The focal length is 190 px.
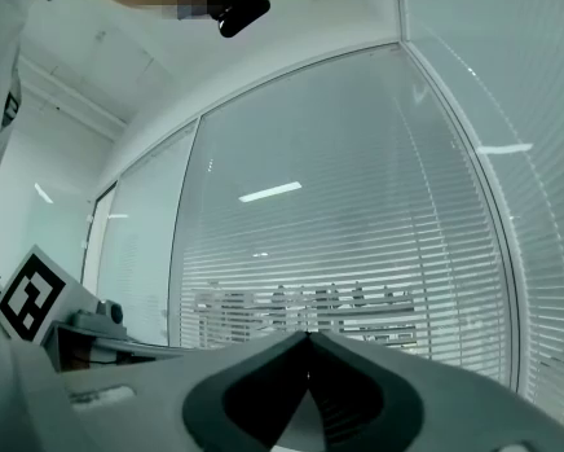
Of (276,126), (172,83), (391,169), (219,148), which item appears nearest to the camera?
(391,169)

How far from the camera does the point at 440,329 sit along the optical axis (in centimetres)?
35.4

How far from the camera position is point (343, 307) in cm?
48.3

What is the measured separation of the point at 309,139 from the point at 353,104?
8.71 inches

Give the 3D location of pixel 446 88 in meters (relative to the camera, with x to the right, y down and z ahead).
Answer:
(0.559, -0.495, 0.463)

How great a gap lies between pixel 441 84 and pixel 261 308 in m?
1.000

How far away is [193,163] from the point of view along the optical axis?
38.69 inches

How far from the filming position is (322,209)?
58.8cm

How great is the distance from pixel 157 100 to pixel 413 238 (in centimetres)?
245.1

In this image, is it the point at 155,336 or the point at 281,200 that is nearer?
the point at 281,200

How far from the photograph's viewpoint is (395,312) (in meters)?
0.419

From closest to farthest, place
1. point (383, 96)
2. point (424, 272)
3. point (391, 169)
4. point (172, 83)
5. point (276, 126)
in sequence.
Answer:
point (424, 272)
point (391, 169)
point (383, 96)
point (276, 126)
point (172, 83)

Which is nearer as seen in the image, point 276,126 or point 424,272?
point 424,272

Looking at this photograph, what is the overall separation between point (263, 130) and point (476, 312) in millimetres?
975

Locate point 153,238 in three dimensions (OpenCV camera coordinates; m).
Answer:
(-0.698, 0.066, 0.990)

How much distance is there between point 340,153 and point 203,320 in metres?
0.773

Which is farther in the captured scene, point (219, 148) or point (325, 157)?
point (219, 148)

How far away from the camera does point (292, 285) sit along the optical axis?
56.6 cm

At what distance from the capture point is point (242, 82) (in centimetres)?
100.8

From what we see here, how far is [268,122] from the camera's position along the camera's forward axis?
2.661 feet

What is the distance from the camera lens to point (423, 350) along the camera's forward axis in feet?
1.175

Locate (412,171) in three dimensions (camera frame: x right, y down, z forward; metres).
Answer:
(0.376, -0.163, 0.489)

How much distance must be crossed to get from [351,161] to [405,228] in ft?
0.895
